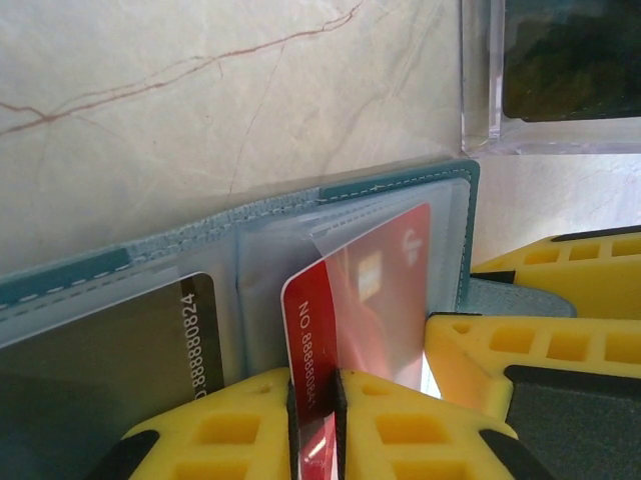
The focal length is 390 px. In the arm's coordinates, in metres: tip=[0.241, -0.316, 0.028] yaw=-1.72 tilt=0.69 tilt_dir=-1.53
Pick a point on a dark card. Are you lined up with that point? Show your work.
Dark card: pixel (110, 370)
Spot straight below the gripper: (318, 389)
Gap right in the picture ≈ -0.041 m
Gap up in the picture ≈ 0.023 m
Picture right, in the arm's axes = (cos(yaw), sin(yaw)) = (cos(-1.72), sin(-1.72)) = (-0.149, -0.989)
Picture up, in the arm's axes = (-sin(yaw), cos(yaw)) = (0.989, -0.149)
Move = gap right × picture right + gap up × picture up = -0.041 × (-0.149, -0.989) + 0.023 × (0.989, -0.149) = (0.029, 0.037) m
Goal = tip + move = (0.241, -0.316) + (0.029, 0.037) = (0.270, -0.279) m
Length of the move = √(0.029² + 0.037²) = 0.047 m
Lined up (within 0.02 m)? 0.047 ≥ 0.02, so no
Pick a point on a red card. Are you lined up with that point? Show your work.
Red card: pixel (366, 290)
Spot straight below the gripper: (318, 389)
Gap right in the picture ≈ 0.014 m
Gap up in the picture ≈ 0.021 m
Picture right, in the arm's axes = (cos(yaw), sin(yaw)) = (cos(-1.72), sin(-1.72)) = (-0.149, -0.989)
Picture up, in the arm's axes = (-sin(yaw), cos(yaw)) = (0.989, -0.149)
Move = gap right × picture right + gap up × picture up = 0.014 × (-0.149, -0.989) + 0.021 × (0.989, -0.149) = (0.019, -0.017) m
Goal = tip + move = (0.241, -0.316) + (0.019, -0.017) = (0.260, -0.333) m
Length of the move = √(0.019² + (-0.017)²) = 0.025 m
Lined up (within 0.02 m)? 0.025 ≥ 0.02, so no
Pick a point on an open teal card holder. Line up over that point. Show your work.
Open teal card holder: pixel (401, 185)
Spot straight below the gripper: (318, 389)
Gap right in the picture ≈ 0.034 m
Gap up in the picture ≈ 0.044 m
Picture right, in the arm's axes = (cos(yaw), sin(yaw)) = (cos(-1.72), sin(-1.72)) = (-0.149, -0.989)
Picture up, in the arm's axes = (-sin(yaw), cos(yaw)) = (0.989, -0.149)
Move = gap right × picture right + gap up × picture up = 0.034 × (-0.149, -0.989) + 0.044 × (0.989, -0.149) = (0.038, -0.040) m
Goal = tip + move = (0.241, -0.316) + (0.038, -0.040) = (0.279, -0.356) m
Length of the move = √(0.038² + (-0.040)²) = 0.055 m
Lined up before the move (within 0.02 m)? 0.055 ≥ 0.02, so no
